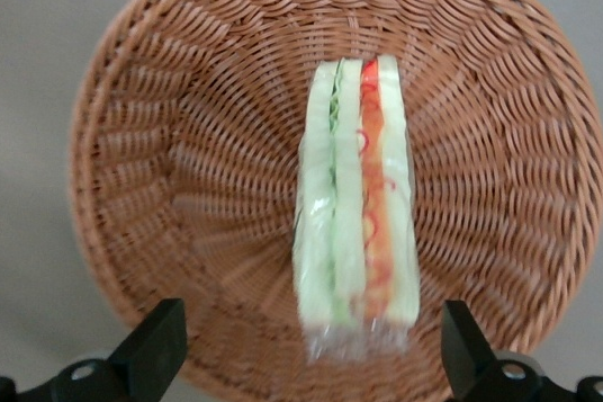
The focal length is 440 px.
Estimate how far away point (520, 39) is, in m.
0.22
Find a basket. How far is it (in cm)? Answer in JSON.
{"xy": [179, 116], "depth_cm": 27.5}
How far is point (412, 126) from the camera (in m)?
0.27
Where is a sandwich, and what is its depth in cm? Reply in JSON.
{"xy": [356, 201], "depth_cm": 19.1}
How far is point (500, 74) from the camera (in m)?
0.24
